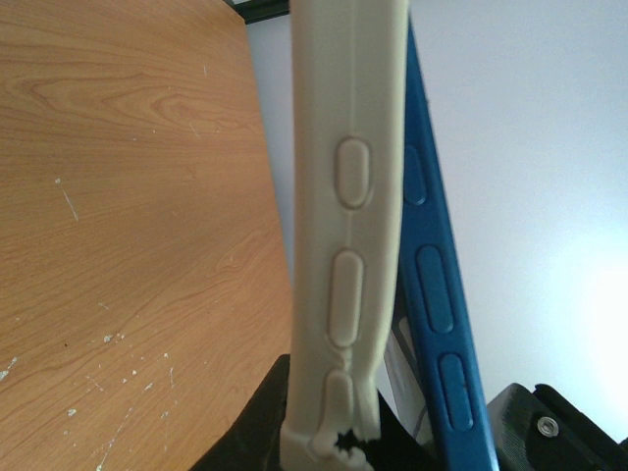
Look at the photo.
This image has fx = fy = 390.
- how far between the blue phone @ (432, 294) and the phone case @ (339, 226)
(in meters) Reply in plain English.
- Straight line: 0.024 m.
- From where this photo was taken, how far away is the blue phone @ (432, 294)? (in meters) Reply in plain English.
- Roughly 0.064 m.
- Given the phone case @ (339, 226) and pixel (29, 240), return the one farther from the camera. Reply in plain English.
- Pixel (29, 240) is deeper.
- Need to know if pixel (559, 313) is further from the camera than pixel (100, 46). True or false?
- True.
